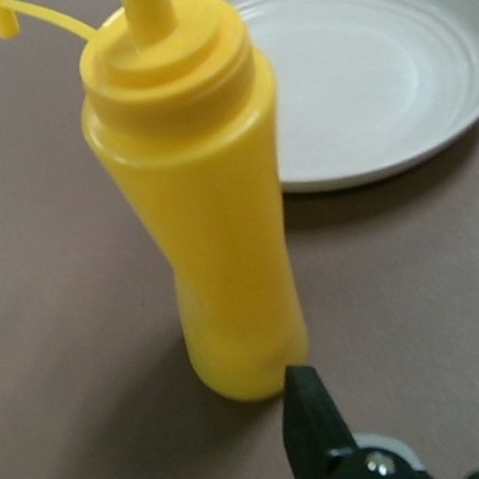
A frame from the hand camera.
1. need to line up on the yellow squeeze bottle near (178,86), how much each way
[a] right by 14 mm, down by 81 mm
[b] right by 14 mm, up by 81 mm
[b]
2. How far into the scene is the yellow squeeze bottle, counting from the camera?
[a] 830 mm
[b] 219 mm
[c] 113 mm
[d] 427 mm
[c]
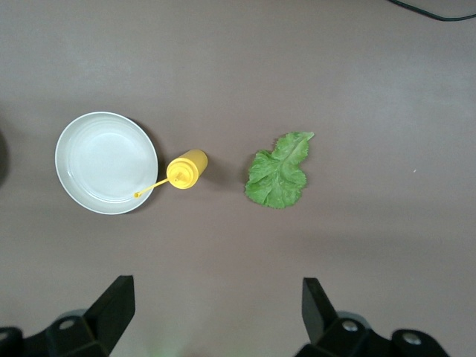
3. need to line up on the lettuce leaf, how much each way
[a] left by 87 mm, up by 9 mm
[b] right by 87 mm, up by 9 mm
[b]
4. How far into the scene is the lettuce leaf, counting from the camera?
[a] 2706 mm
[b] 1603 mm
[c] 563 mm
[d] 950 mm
[c]
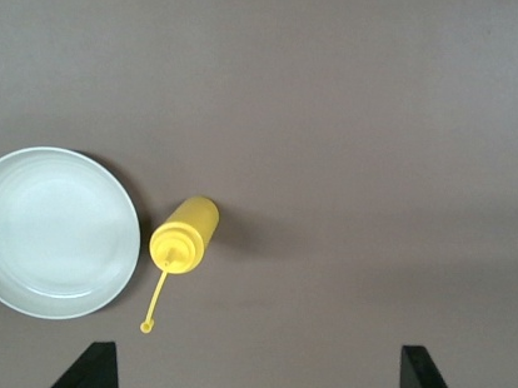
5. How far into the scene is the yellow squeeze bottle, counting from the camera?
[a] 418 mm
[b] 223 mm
[a]
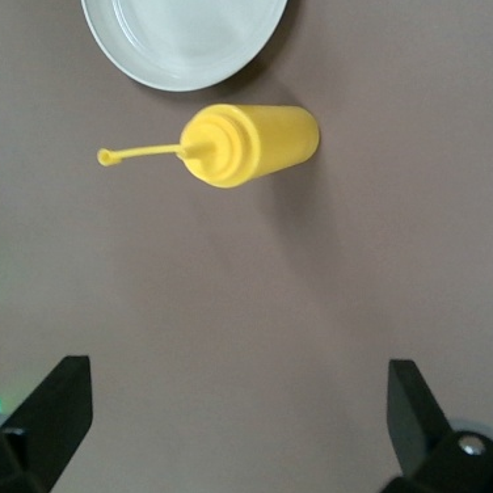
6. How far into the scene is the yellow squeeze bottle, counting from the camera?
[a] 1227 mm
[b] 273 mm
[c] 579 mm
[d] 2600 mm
[b]
